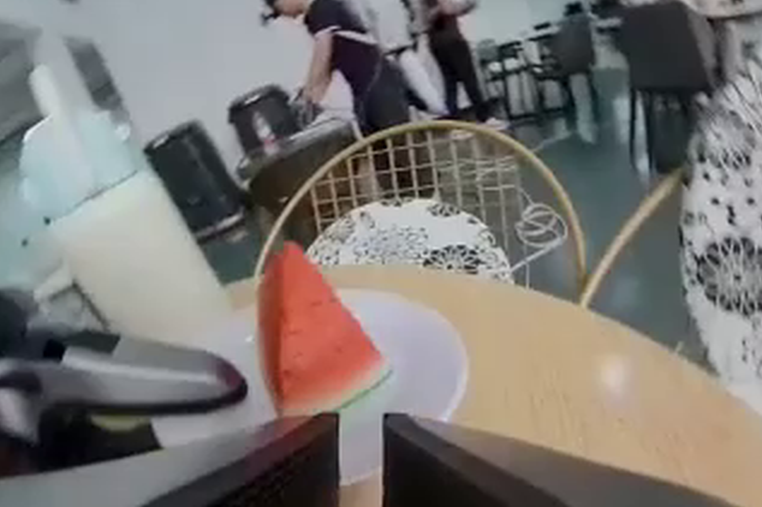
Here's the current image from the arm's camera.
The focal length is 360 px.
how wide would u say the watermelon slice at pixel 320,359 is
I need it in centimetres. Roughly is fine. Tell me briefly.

Around 4 cm, I'd say.

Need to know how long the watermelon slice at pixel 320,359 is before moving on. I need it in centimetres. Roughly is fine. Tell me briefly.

Approximately 6 cm.

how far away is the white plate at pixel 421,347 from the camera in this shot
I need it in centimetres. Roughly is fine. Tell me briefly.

17 cm from the camera.

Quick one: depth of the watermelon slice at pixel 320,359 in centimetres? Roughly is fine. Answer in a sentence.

It's roughly 15 cm from the lens.

